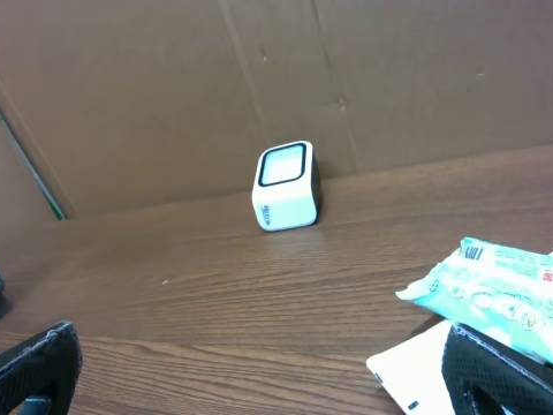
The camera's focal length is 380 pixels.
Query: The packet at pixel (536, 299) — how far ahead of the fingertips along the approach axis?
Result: 114 millimetres
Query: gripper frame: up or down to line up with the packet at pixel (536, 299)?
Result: Down
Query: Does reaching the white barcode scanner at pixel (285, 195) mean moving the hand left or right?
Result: Right
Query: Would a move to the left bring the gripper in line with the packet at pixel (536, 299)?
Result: No
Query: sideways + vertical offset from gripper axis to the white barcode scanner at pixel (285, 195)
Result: Right by 31 millimetres and down by 134 millimetres
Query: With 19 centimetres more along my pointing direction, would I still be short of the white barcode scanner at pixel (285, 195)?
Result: Yes
